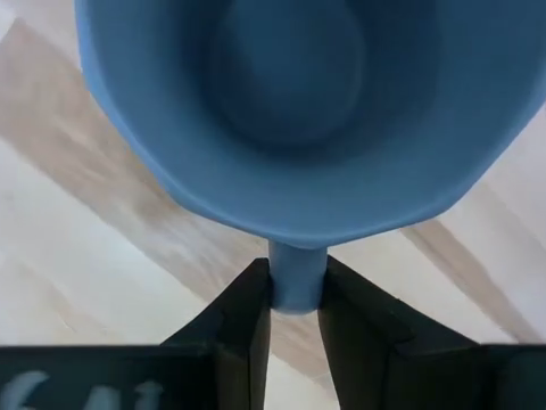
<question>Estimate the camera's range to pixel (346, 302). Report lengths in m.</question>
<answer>Pixel (346, 302) sits about 0.077 metres away.</answer>
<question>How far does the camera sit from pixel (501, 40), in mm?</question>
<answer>Looks like 89 millimetres.</answer>
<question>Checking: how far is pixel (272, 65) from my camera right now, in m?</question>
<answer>Pixel (272, 65) sits about 0.135 metres away.</answer>
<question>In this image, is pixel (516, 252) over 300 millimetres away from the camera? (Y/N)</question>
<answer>N</answer>
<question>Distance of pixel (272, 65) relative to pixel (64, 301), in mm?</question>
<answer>approx 150 millimetres</answer>
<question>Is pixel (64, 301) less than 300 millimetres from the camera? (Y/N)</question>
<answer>Y</answer>
